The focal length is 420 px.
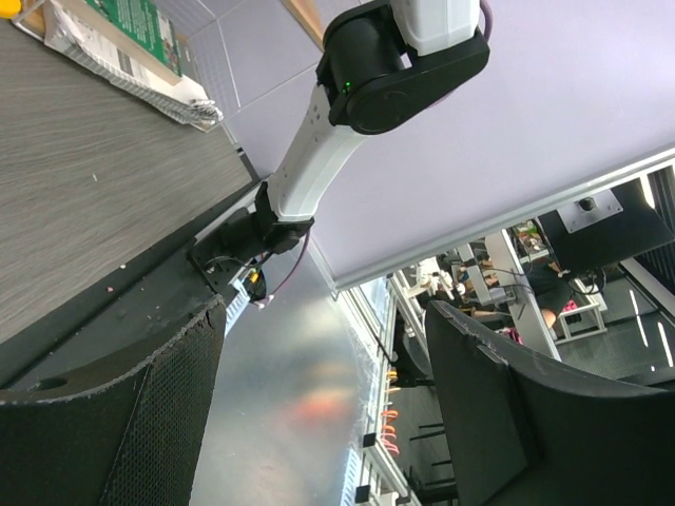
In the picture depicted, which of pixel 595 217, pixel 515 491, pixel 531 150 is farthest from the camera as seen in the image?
pixel 595 217

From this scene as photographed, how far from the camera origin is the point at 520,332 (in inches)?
40.34

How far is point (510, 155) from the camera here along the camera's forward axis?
32.13 inches

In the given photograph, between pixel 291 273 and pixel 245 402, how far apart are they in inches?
9.74

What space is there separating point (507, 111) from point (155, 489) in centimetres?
85.0

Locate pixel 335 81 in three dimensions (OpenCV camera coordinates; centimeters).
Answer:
(-0.2, -15.6, 37.2)

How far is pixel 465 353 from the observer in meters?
0.107

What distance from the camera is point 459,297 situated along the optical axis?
4.806ft

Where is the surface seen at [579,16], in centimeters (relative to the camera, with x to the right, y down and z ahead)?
(41.6, -41.2, 70.5)

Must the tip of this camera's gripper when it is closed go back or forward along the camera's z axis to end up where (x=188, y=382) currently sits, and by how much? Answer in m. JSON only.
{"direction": "back", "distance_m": 0.042}

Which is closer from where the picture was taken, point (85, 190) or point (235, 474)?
point (85, 190)

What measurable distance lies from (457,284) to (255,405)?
1.050 meters

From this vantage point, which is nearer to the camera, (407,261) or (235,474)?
(235,474)

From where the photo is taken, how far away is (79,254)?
407 mm

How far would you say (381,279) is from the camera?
134.1 cm

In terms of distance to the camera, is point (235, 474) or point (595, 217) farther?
point (595, 217)

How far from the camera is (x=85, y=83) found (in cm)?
49.7

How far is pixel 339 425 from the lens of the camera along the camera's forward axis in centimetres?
74.8

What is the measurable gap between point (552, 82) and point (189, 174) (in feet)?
2.169

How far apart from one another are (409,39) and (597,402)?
324 millimetres

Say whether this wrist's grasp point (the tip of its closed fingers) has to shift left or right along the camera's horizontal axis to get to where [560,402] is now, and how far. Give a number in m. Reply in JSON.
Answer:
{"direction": "right", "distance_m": 0.038}

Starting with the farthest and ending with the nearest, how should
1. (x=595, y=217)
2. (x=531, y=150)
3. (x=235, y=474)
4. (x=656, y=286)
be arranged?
1. (x=656, y=286)
2. (x=595, y=217)
3. (x=531, y=150)
4. (x=235, y=474)

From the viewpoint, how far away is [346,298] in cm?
101.9

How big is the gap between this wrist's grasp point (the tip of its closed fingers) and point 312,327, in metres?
0.660

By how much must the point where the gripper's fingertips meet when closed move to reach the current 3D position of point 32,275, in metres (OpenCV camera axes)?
(-0.265, 0.000, 0.209)

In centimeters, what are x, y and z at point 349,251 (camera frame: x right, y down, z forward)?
(2.6, -0.9, 95.8)

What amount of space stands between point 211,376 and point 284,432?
51.6 centimetres
